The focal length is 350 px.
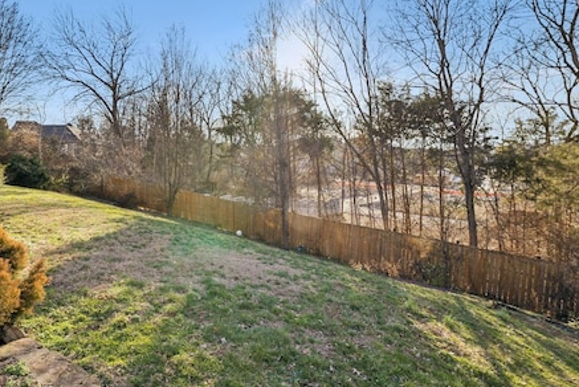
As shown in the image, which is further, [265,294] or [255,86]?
[255,86]

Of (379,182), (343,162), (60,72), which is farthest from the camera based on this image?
(60,72)

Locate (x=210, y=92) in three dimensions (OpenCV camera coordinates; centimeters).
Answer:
(-376, -476, 1549)

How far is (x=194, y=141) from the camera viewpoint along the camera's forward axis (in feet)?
50.6

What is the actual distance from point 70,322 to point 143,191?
12192mm

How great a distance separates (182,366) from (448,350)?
273 centimetres

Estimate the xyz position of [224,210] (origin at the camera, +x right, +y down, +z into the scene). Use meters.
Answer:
(-2.45, 0.57, 12.67)

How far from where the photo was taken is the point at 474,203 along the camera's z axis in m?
10.3

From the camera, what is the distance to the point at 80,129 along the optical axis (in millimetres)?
18044

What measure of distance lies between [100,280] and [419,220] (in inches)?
386

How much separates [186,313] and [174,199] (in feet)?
35.1

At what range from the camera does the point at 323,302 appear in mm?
4403

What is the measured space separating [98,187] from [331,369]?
49.5 ft

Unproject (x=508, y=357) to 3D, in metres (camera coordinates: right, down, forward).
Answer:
(2.33, 1.74, 4.28)

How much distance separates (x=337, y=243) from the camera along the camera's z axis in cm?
993

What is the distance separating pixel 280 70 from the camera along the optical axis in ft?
34.3

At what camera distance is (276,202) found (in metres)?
12.2

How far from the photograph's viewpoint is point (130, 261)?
4629 millimetres

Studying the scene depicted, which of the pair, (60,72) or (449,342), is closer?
(449,342)

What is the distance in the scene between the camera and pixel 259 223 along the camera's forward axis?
39.1 ft

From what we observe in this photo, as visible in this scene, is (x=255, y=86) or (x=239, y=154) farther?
(x=239, y=154)

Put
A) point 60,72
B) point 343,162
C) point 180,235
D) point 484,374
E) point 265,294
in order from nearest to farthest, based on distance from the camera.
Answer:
point 484,374, point 265,294, point 180,235, point 343,162, point 60,72

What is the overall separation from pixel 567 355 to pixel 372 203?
8.21 m
